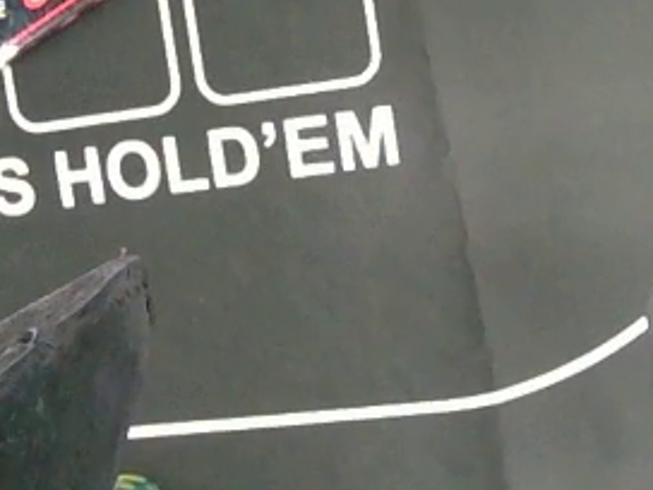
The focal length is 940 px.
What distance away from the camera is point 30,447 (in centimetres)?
11.0

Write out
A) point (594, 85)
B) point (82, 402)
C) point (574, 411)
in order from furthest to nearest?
1. point (574, 411)
2. point (594, 85)
3. point (82, 402)

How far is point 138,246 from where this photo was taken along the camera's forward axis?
379 mm

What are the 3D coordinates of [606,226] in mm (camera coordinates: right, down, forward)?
(102, -7, 337)

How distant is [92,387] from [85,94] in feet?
0.86

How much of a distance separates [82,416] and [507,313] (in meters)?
0.25

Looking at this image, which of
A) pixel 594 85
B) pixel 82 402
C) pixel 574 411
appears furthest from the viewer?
pixel 574 411

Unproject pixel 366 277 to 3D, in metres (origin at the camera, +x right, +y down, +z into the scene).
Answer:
(0.015, 0.012, 0.360)

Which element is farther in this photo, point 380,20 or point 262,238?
point 262,238

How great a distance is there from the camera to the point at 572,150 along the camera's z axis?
0.34 metres

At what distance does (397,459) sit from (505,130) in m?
0.13

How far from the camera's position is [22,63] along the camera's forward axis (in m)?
0.38

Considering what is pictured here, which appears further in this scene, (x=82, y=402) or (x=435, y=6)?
(x=435, y=6)

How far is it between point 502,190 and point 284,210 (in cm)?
8.3

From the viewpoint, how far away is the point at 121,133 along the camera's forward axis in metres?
0.37

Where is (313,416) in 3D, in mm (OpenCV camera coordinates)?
(-5, 66, 375)

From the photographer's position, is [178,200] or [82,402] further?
[178,200]

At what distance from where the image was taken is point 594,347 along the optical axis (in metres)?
0.35

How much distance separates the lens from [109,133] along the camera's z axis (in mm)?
373

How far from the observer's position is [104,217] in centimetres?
38.0

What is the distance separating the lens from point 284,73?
0.35m

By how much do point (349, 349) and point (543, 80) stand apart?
0.412 ft

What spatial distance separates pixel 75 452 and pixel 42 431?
12mm
